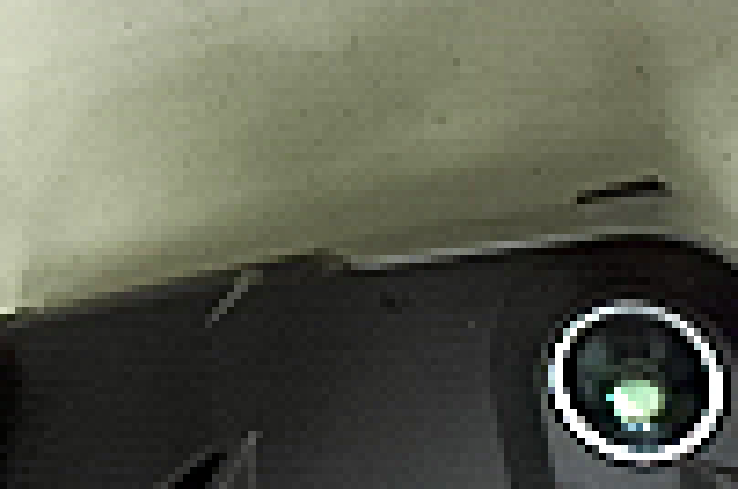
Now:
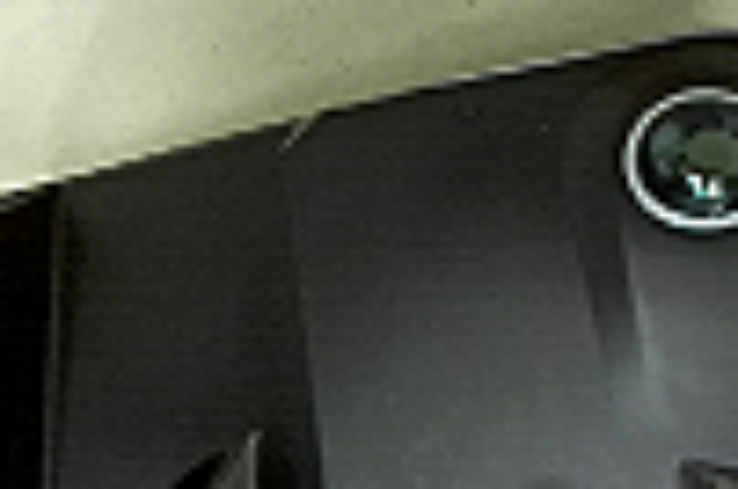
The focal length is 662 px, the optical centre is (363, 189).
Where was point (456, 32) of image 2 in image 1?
[425, 150]
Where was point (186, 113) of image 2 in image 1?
[156, 223]
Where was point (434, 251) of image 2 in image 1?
[356, 457]
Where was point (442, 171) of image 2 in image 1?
[365, 368]
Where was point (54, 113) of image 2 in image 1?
[27, 218]
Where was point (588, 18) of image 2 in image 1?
[557, 140]
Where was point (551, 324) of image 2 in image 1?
out of view
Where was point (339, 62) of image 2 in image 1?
[308, 176]
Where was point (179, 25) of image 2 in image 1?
[151, 134]
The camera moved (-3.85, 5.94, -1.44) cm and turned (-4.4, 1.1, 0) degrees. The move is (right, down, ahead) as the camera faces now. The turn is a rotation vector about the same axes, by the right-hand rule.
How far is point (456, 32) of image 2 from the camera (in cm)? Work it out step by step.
Same point in image 1: (425, 150)
Lens distortion: small
Without the rotation = (425, 150) rotated by (4.4, -1.1, 0) degrees = (413, 99)
Disparity in y = 99 - 32 = 67 px
Pixels from centre = 99 - 189 = -90 px
Depth = (focal length * move down - pixels from centre * move ahead) / disparity = (662 * 5.94 - (-90) * (-1.44)) / 67 = (3932.28 - 129.6) / 67 = 3802.68 / 67 = 56.8 cm
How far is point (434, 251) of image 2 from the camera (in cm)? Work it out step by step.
Same point in image 1: (356, 457)
Lens distortion: small
Without the rotation = (356, 457) rotated by (4.4, -1.1, 0) degrees = (344, 400)
Disparity in y = 400 - 251 = 149 px
Pixels from centre = 400 - 189 = 211 px
Depth = (focal length * move down - pixels from centre * move ahead) / disparity = (662 * 5.94 - 211 * (-1.44)) / 149 = (3932.28 - (-303.84)) / 149 = 4236.12 / 149 = 28.4 cm
